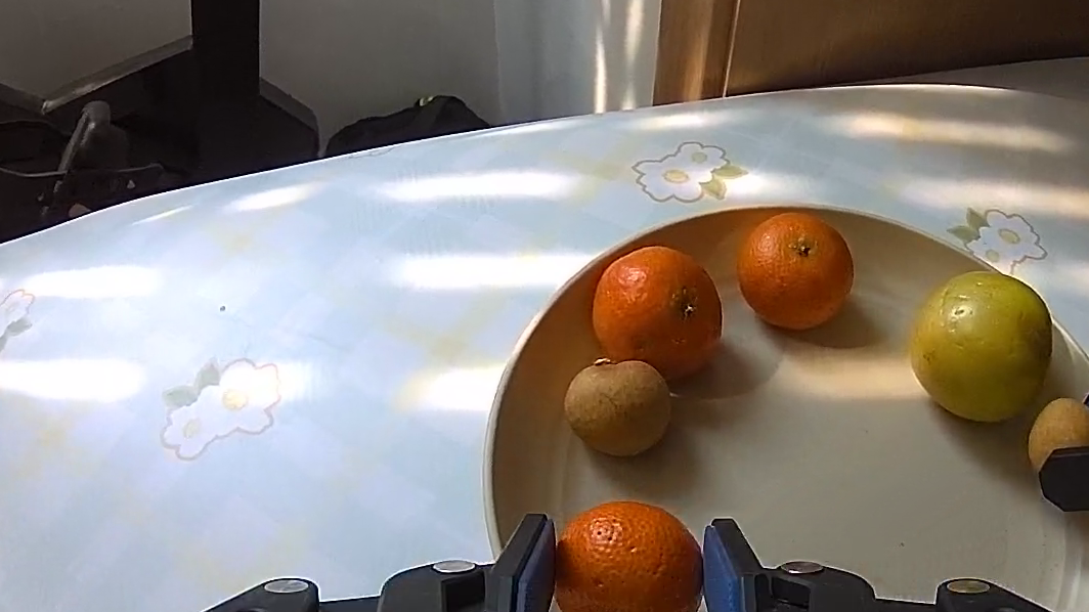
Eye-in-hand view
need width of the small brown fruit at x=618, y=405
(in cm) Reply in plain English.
The small brown fruit at x=618, y=405: about 3.0 centimeters.

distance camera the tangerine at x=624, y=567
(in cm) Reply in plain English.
Maybe 14.6 centimeters.

